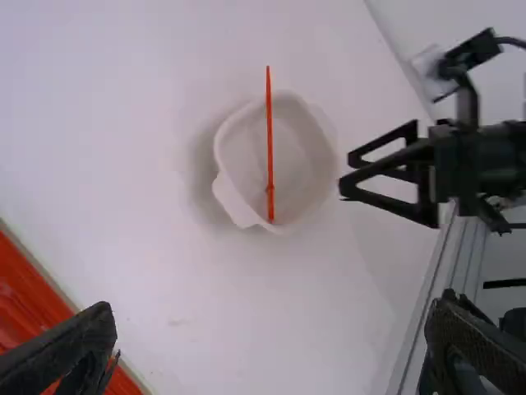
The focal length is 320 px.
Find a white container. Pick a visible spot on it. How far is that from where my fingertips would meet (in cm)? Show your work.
Where the fingertips would meet: pixel (271, 317), depth ≈ 9.5 cm
White container: pixel (304, 152), depth ≈ 46.2 cm
Ahead = object depth - fingertip depth = 46.2 - 9.5 = 36.7 cm
Right of the fingertips ≈ 4.9 cm
Down from the fingertips ≈ -10.3 cm
Total distance = sqrt(ahead^2 + right^2 + down^2) = sqrt(36.7^2 + 4.9^2 + (-10.3)^2) = 38.4 cm
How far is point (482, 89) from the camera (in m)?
0.759
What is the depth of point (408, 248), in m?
0.583
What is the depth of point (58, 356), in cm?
7.0
